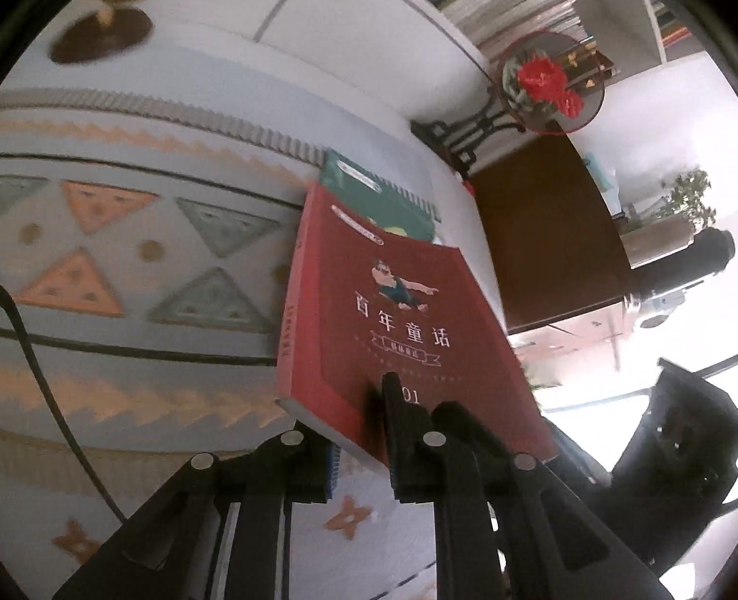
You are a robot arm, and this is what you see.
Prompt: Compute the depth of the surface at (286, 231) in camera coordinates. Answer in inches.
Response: 8.7

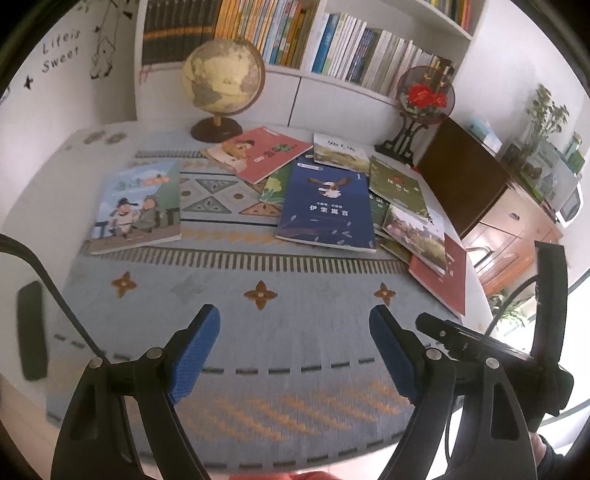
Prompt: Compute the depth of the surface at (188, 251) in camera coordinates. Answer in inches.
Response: 12.0

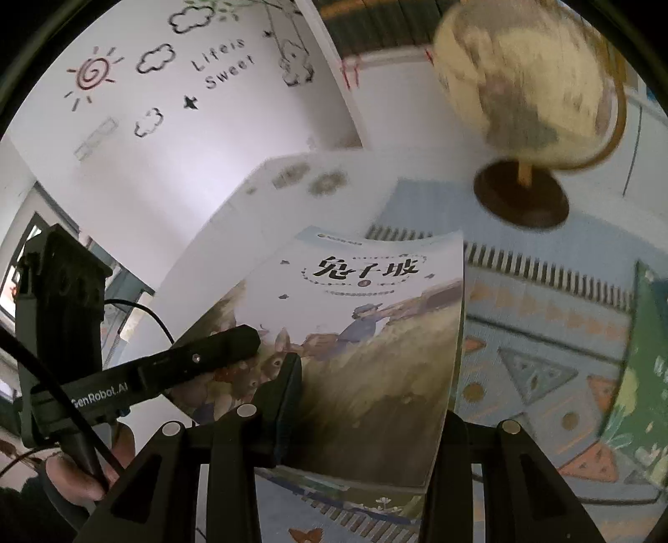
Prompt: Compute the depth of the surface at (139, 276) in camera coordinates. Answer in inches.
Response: 40.9

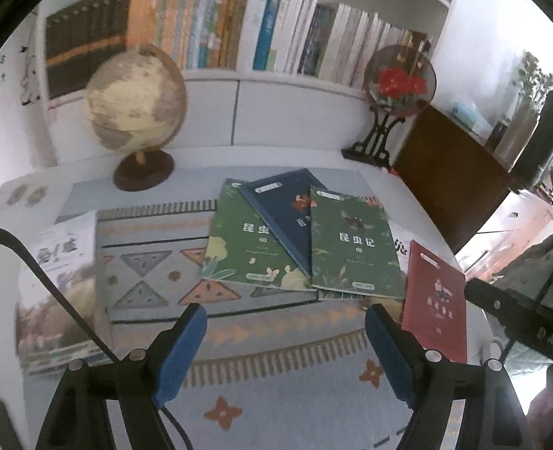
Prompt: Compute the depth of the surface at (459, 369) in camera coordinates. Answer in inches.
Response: 2.1

